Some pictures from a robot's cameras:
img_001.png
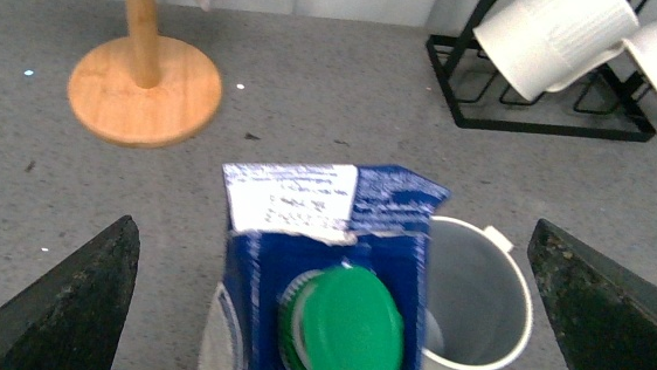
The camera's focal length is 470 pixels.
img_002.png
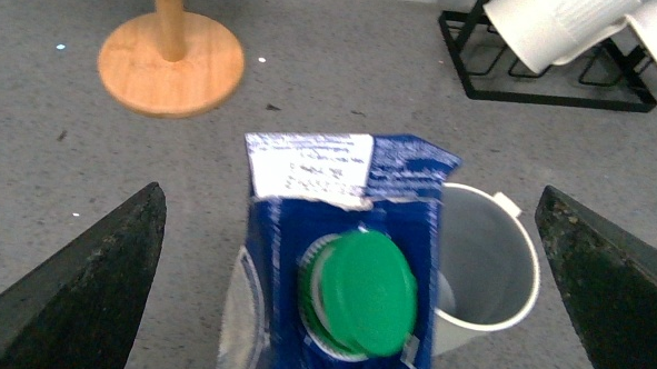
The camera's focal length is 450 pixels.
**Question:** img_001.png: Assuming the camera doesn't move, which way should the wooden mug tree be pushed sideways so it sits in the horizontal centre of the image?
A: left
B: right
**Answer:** B

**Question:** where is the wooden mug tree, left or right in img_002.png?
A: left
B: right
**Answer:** A

